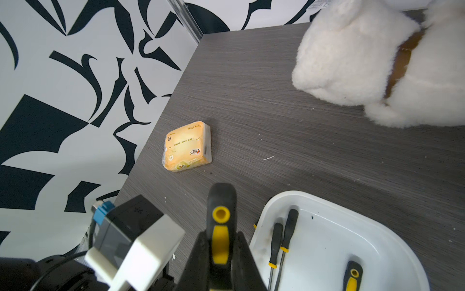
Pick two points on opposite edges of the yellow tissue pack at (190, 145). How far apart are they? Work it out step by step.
Actual span ≈ 13.5 cm
Edge pixels: (163, 151), (211, 141)
Span in the image = √((211 - 163)² + (151 - 141)²) = 49 px
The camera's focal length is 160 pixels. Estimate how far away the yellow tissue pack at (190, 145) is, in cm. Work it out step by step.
Depth = focal length · actual span / span in the image = 160 · 13.5 / 49 = 44.1 cm
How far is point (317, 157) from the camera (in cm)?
28.8
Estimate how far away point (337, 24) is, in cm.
19.6
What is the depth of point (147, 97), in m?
0.602
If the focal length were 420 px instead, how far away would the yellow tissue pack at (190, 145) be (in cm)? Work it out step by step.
Depth = focal length · actual span / span in the image = 420 · 13.5 / 49 = 115.7 cm
